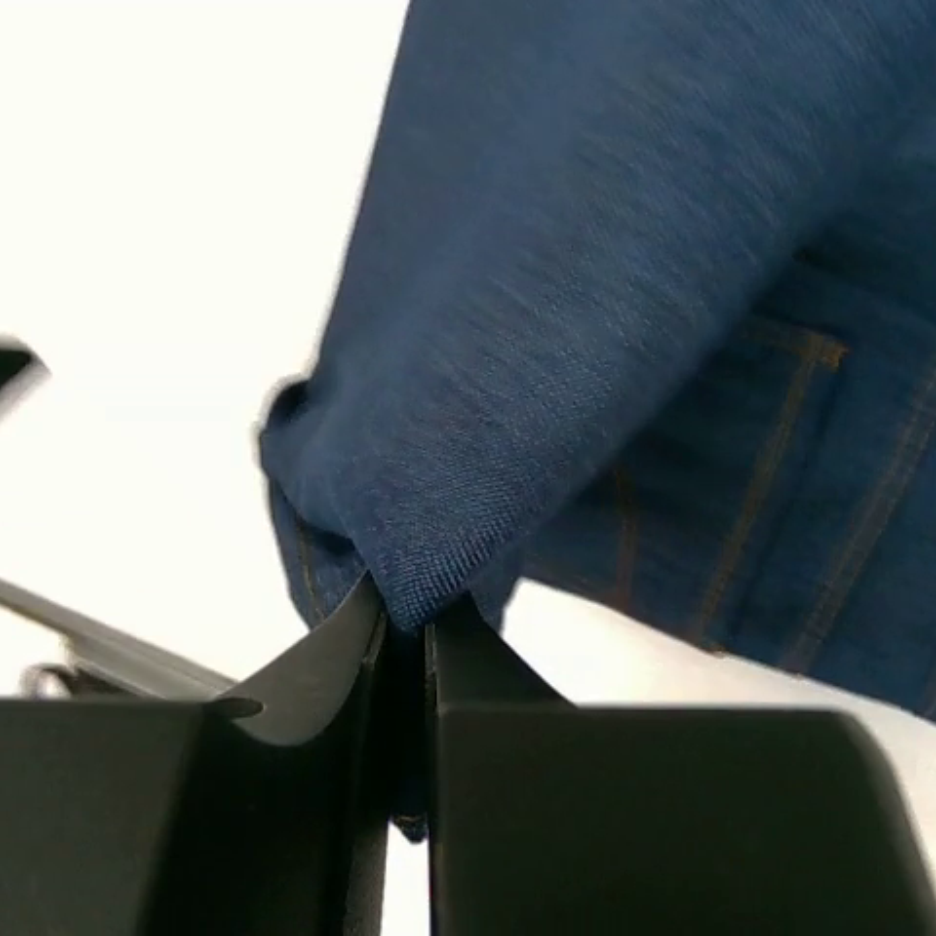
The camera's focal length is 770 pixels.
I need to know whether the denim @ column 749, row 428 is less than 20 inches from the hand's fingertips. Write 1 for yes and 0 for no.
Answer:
1
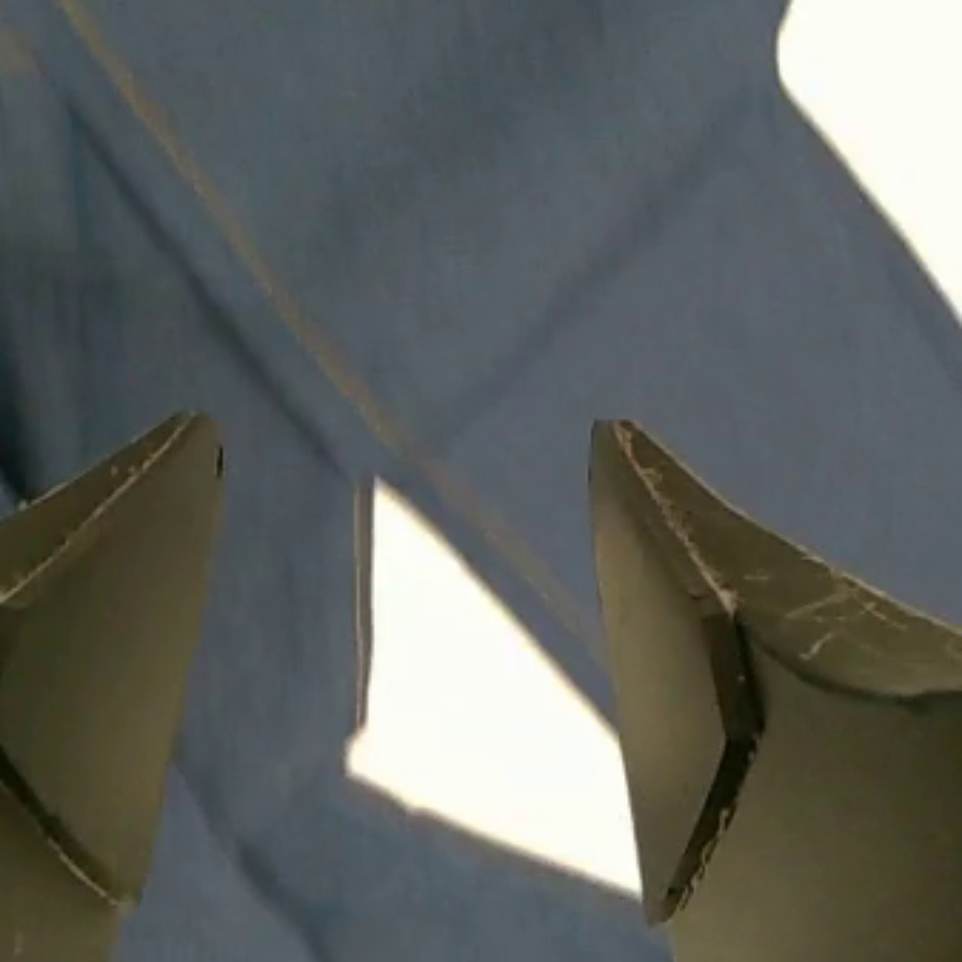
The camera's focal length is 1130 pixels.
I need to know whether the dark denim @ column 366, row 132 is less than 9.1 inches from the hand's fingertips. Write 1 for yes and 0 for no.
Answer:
1
